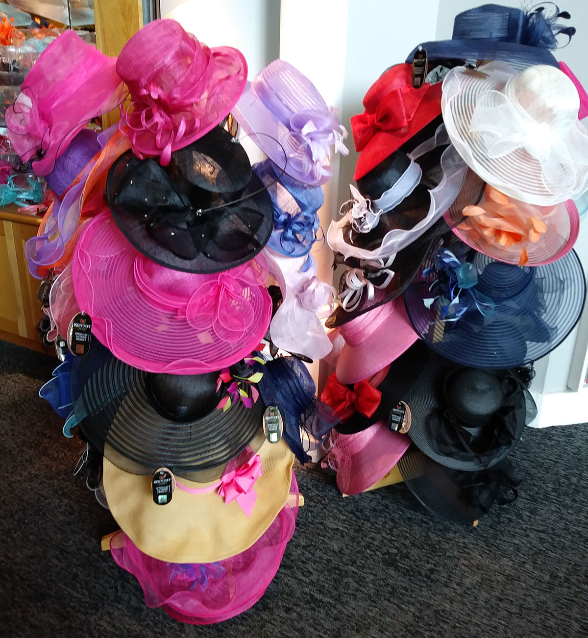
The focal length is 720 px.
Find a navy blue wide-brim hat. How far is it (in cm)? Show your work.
Position in the image: (494, 306)
Edge pixels: (404, 303), (583, 308)
Size in pixels = √((583 - 404)² + (308 - 303)²) = 179 px
Physical size ≈ 47.5 cm
Distance from the camera = focal length × physical size / size in pixels = 720 × 47.5 / 179 = 191.1 cm
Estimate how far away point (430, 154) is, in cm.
179.5
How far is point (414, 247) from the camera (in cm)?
186.2
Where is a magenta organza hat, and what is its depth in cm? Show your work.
Position in the image: (167, 306)
Edge pixels: (72, 271), (261, 338)
Size in pixels = √((261 - 72)² + (338 - 271)²) = 201 px
Physical size ≈ 44.9 cm
Distance from the camera = focal length × physical size / size in pixels = 720 × 44.9 / 201 = 160.8 cm
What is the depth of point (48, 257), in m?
1.640
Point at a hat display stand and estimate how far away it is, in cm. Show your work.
Position in the image: (185, 300)
Edge pixels: (158, 23), (211, 622)
Size in pixels = √((211 - 158)² + (622 - 23)²) = 601 px
Physical size ≈ 136.1 cm
Distance from the camera = focal length × physical size / size in pixels = 720 × 136.1 / 601 = 163.0 cm
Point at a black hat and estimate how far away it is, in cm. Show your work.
Position in the image: (160, 416)
Edge pixels: (72, 392), (259, 445)
Size in pixels = √((259 - 72)² + (445 - 392)²) = 194 px
Physical size ≈ 47.9 cm
Distance from the camera = focal length × physical size / size in pixels = 720 × 47.9 / 194 = 177.8 cm
